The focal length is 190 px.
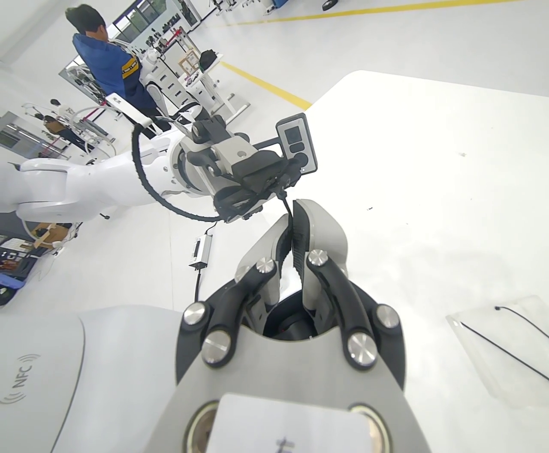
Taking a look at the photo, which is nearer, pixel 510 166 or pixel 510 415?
pixel 510 415

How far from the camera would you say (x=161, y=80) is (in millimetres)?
2994

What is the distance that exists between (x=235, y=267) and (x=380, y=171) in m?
1.227

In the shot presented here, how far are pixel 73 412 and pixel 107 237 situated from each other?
349.9 cm

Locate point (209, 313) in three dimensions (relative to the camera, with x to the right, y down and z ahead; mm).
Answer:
(-30, 38, 71)

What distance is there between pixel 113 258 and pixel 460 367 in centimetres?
321.4

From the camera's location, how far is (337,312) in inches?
2.70

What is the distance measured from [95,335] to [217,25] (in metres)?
7.575

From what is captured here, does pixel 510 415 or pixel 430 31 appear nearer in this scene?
pixel 510 415

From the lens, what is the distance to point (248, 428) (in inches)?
1.73

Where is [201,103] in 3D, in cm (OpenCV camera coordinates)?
(-150.6, -183.1, 320.4)

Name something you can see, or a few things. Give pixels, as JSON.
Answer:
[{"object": "thin black zip tie", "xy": [290, 214]}, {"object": "clear tray", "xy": [506, 378]}]

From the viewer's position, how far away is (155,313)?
30.9cm

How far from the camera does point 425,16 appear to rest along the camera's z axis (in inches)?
71.40

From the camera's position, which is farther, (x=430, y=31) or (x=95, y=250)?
(x=95, y=250)

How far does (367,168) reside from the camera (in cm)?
47.6

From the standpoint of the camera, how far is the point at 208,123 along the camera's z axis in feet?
0.461

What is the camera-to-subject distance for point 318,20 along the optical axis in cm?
292.3
